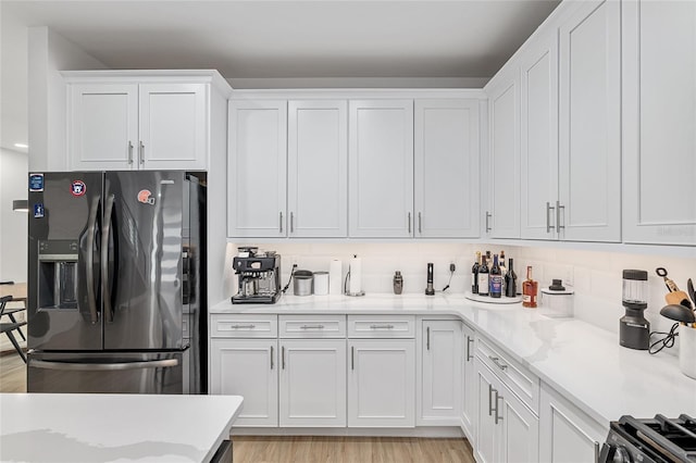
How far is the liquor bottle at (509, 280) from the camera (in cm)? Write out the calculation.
Endpoints: (510, 258), (510, 297)
Real size: about 30.9 cm
Apparent size = 297 - 258 = 39 px
Focal length: about 390 px
Distance = focal length * real size / apparent size = 390 * 30.9 / 39 = 309.0 cm
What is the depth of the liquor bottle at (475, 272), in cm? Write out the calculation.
Endpoints: (477, 251), (473, 293)
Real size: about 34.5 cm
Apparent size = sqrt((477 - 473)^2 + (293 - 251)^2) = 42 px
Distance = focal length * real size / apparent size = 390 * 34.5 / 42 = 320.4 cm
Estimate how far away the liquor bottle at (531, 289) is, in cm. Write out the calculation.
Endpoints: (530, 265), (530, 308)
Real size: about 29.6 cm
Apparent size = 308 - 265 = 43 px
Distance = focal length * real size / apparent size = 390 * 29.6 / 43 = 268.5 cm
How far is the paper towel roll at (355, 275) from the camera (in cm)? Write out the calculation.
Endpoints: (355, 254), (355, 295)
Real size: about 34.3 cm
Apparent size = 295 - 254 = 41 px
Distance = focal length * real size / apparent size = 390 * 34.3 / 41 = 326.3 cm
